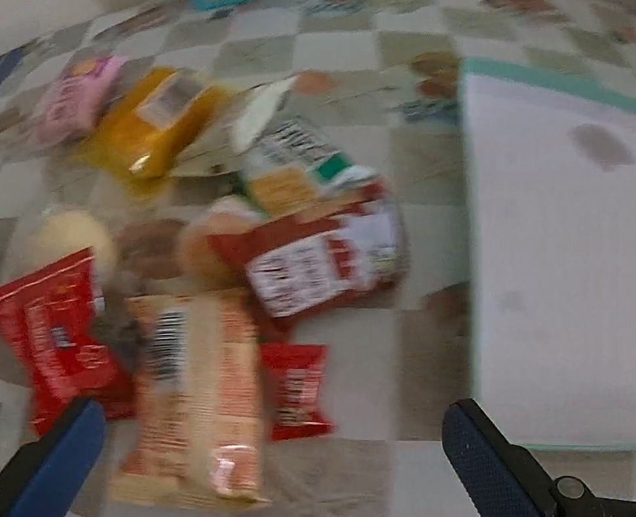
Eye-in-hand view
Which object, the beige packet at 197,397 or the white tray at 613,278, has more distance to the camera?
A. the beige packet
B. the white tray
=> B
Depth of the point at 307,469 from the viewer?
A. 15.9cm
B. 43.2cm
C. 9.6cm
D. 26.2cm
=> A
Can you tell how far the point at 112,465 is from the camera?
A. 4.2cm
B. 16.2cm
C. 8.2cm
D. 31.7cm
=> B
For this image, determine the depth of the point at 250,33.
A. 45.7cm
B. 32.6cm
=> B
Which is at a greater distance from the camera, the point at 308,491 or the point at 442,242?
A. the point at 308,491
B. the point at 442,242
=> B
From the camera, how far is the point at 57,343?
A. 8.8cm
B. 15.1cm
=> B
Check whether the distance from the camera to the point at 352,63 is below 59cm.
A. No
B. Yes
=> B
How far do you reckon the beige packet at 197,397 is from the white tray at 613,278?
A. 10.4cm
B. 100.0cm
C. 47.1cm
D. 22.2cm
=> D
